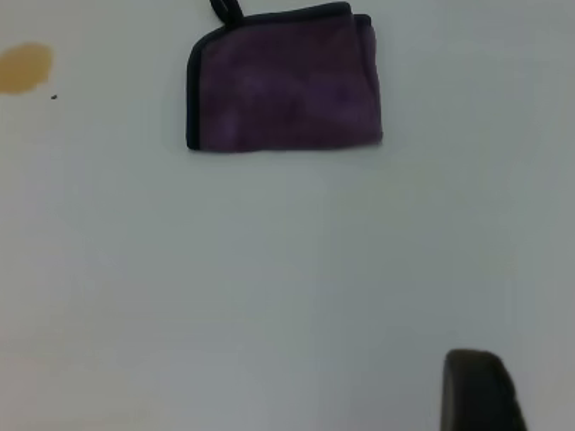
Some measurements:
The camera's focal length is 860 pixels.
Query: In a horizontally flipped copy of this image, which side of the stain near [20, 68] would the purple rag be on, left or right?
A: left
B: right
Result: A
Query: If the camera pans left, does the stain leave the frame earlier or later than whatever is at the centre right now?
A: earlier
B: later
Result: B
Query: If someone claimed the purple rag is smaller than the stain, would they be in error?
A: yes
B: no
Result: A
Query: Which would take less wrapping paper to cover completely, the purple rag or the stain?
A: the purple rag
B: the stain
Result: B
